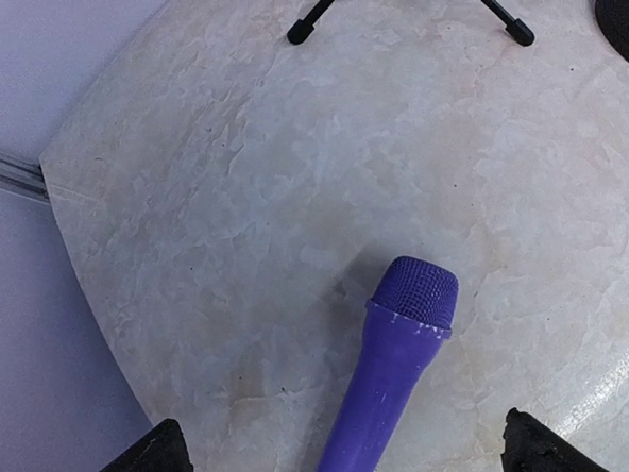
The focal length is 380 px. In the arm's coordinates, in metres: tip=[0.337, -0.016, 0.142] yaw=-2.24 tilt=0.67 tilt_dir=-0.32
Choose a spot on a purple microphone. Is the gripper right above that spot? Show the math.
Purple microphone: at (411, 307)
Going straight down, the gripper lands at: (393, 383)
Gap right in the image ~ 0.011 m
Gap up in the image ~ 0.039 m
Image right, in the arm's axes = (cos(yaw), sin(yaw)) = (cos(-2.24), sin(-2.24)) = (-0.620, -0.784)
Image up, in the arm's axes = (-sin(yaw), cos(yaw)) = (0.784, -0.620)
Move = gap right * image right + gap up * image up = 0.011 * (-0.620, -0.784) + 0.039 * (0.784, -0.620) = (0.024, -0.033) m
New position = tip + move = (0.337, -0.016) + (0.024, -0.033) = (0.361, -0.049) m
Distance to move = sqrt(0.024**2 + (-0.033)**2) = 0.041 m
Lined up (within 0.02 m)? 0.041 >= 0.02, so no
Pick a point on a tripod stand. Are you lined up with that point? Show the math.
Tripod stand: at (303, 27)
Going straight down, the gripper lands at: (393, 383)
Gap right in the image ~ -0.060 m
Gap up in the image ~ 0.260 m
Image right, in the arm's axes = (cos(yaw), sin(yaw)) = (cos(-2.24), sin(-2.24)) = (-0.620, -0.784)
Image up, in the arm's axes = (-sin(yaw), cos(yaw)) = (0.784, -0.620)
Move = gap right * image right + gap up * image up = -0.060 * (-0.620, -0.784) + 0.260 * (0.784, -0.620) = (0.241, -0.114) m
New position = tip + move = (0.337, -0.016) + (0.241, -0.114) = (0.578, -0.130) m
Distance to move = sqrt(0.241**2 + (-0.114)**2) = 0.267 m
Lined up (within 0.02 m)? 0.267 >= 0.02, so no
